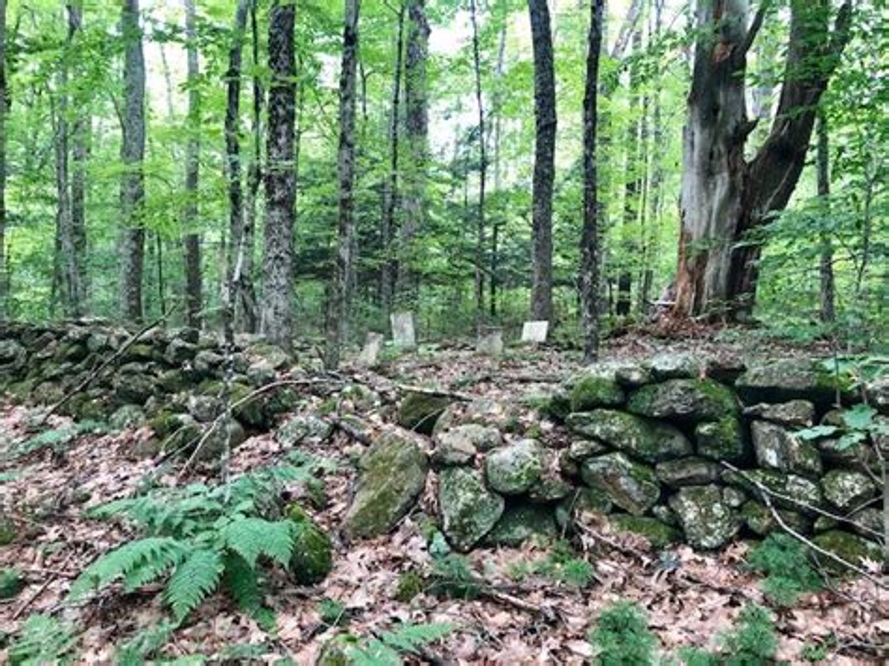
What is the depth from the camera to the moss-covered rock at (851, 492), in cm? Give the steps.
Edges: (821, 487), (876, 487)
Actual span parallel to the image plane ~ 33.5 cm
Apparent span = 876 - 821 = 55 px
Focal length ~ 600 px
Distance = focal length * actual span / apparent span = 600 * 33.5 / 55 = 365.5 cm
